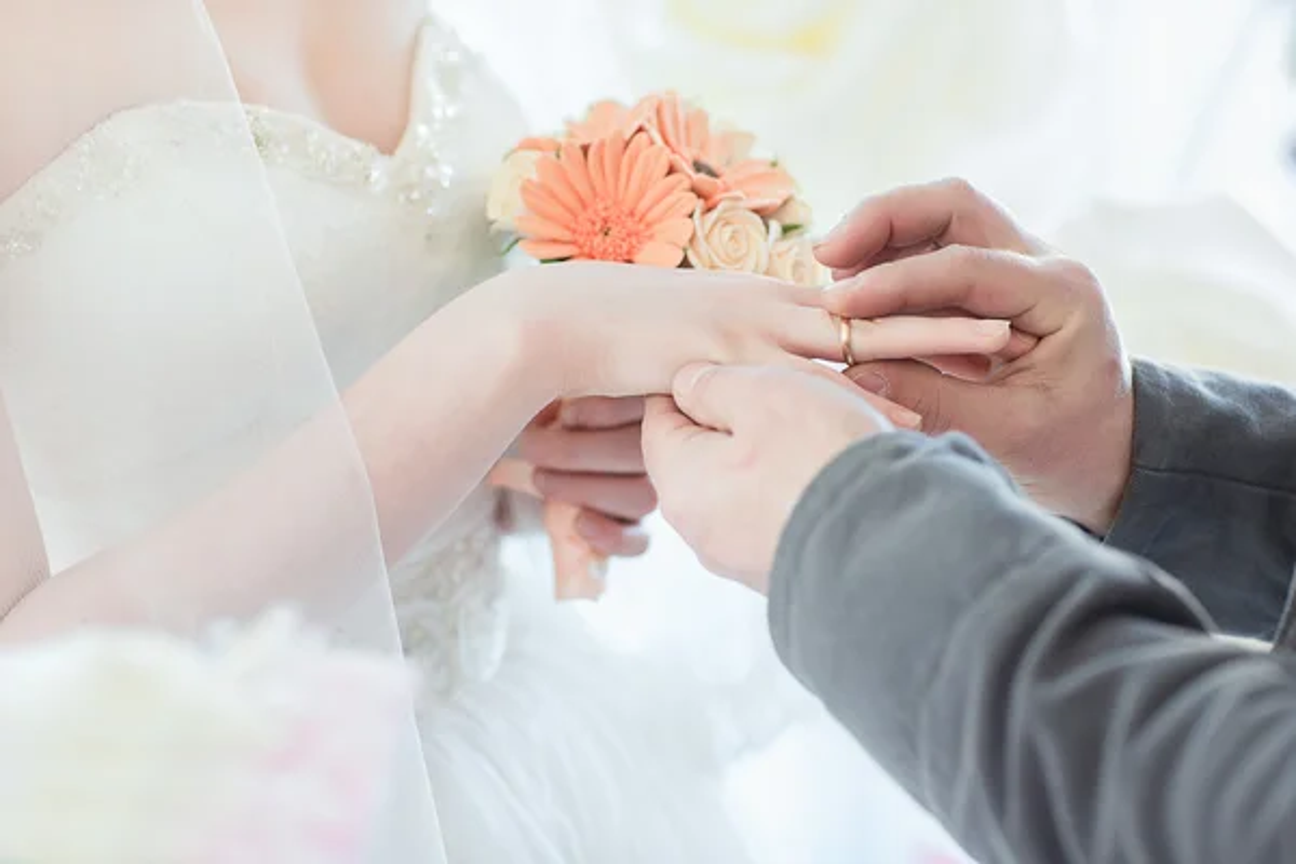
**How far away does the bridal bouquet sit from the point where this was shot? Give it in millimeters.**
770 mm

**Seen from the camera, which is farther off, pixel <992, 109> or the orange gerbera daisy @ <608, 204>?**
pixel <992, 109>

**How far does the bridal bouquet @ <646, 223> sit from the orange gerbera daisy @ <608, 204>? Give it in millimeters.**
18 mm

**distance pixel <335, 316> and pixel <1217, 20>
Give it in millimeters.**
501 mm

